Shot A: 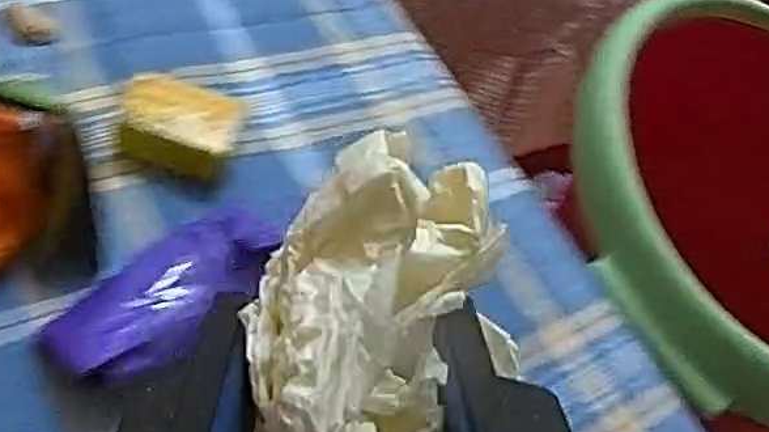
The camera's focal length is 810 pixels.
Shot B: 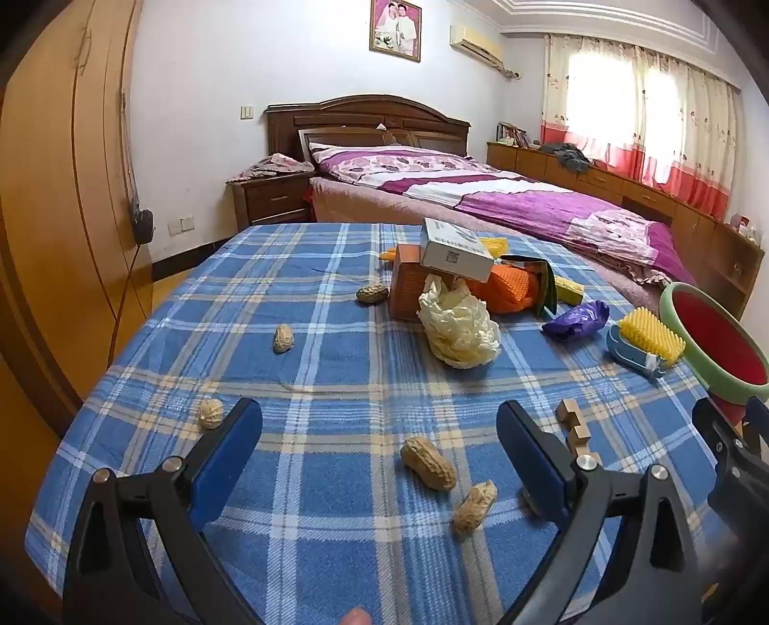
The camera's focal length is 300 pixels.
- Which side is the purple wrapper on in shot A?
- Left
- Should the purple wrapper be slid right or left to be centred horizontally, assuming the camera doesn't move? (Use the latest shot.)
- Left
